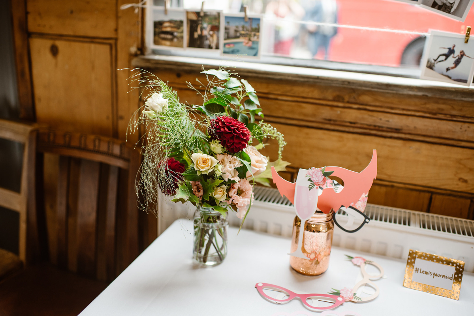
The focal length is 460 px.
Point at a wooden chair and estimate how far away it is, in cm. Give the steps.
Pixel: (93, 202)
Edges: (84, 134), (102, 279)
Apparent size = √((102 - 84)² + (279 - 134)²) = 146 px
Physical size ≈ 39.4 cm
Distance = focal length × physical size / apparent size = 460 × 39.4 / 146 = 124.1 cm
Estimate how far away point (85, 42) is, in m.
1.248
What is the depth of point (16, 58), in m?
1.305
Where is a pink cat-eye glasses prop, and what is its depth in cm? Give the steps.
Pixel: (300, 297)
Edges: (256, 289), (342, 303)
Apparent size = √((342 - 256)² + (303 - 289)²) = 87 px
Physical size ≈ 16.7 cm
Distance = focal length × physical size / apparent size = 460 × 16.7 / 87 = 88.3 cm
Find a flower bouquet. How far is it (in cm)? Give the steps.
Pixel: (205, 153)
Edges: (201, 72), (218, 262)
Apparent size = √((218 - 201)² + (262 - 72)²) = 191 px
Physical size ≈ 37.2 cm
Distance = focal length × physical size / apparent size = 460 × 37.2 / 191 = 89.6 cm
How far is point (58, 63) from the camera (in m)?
1.292
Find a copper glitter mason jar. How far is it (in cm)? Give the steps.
Pixel: (313, 244)
Edges: (306, 275), (320, 212)
Apparent size = √((320 - 306)² + (275 - 212)²) = 65 px
Physical size ≈ 13.1 cm
Distance = focal length × physical size / apparent size = 460 × 13.1 / 65 = 92.7 cm
